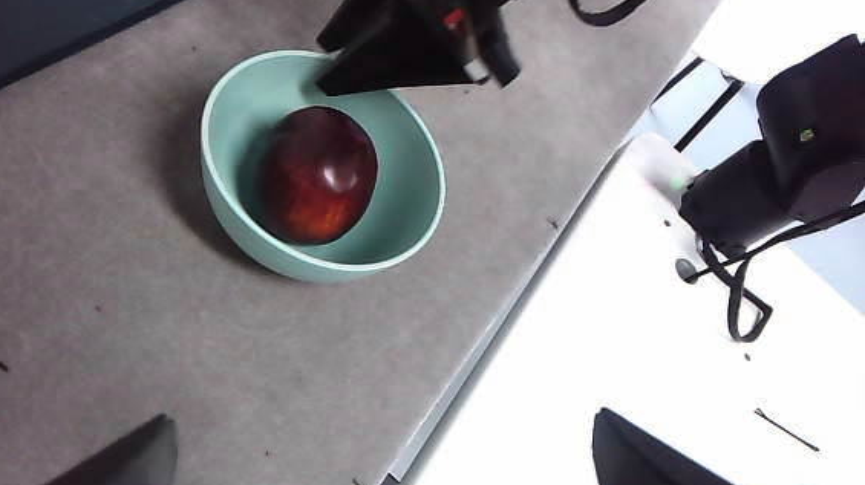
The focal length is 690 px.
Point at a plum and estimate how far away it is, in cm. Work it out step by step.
Position in the image: (317, 175)
Edges: (297, 241), (340, 112)
Apparent size = √((340 − 297)² + (241 − 112)²) = 136 px
Real size ≈ 6.5 cm
Distance from the camera = focal length × real size / apparent size = 690 × 6.5 / 136 = 33.0 cm
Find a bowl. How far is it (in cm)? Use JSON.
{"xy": [219, 126], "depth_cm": 33.4}
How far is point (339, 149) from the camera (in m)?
0.321
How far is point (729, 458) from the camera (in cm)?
42.9
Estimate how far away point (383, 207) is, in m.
0.363
